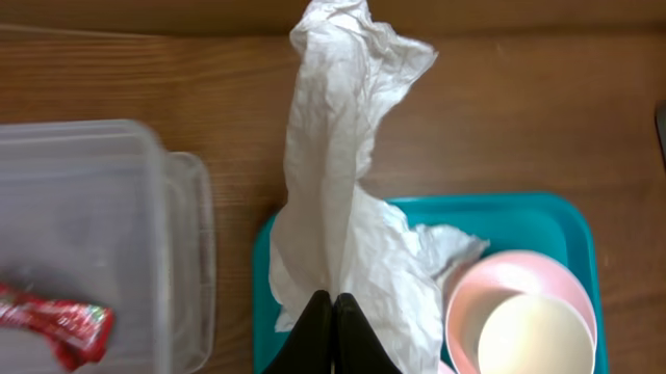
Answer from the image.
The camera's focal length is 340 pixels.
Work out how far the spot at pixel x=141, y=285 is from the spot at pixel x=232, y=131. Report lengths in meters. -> 0.158 m.
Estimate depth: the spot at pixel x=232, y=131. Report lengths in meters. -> 0.315 m.
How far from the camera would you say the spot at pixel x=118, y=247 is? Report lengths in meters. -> 0.295 m.
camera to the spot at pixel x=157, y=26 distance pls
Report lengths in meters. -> 0.308 m.
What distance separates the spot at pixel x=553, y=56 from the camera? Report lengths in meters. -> 0.336 m.
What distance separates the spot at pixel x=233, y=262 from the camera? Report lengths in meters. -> 0.303 m.
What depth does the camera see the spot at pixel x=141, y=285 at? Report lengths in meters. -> 0.293 m.
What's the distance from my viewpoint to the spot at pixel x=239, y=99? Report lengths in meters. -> 0.318 m.
